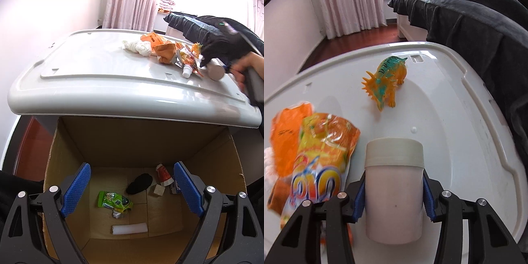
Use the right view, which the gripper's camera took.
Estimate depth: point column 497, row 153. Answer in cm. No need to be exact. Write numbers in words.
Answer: Twelve centimetres
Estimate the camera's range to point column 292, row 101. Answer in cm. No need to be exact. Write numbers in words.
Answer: Nineteen centimetres
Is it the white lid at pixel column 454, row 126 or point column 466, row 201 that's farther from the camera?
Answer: The white lid at pixel column 454, row 126
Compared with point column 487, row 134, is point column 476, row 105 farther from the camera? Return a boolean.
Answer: True
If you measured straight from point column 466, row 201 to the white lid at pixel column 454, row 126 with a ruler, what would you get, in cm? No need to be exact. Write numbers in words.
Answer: Ten centimetres
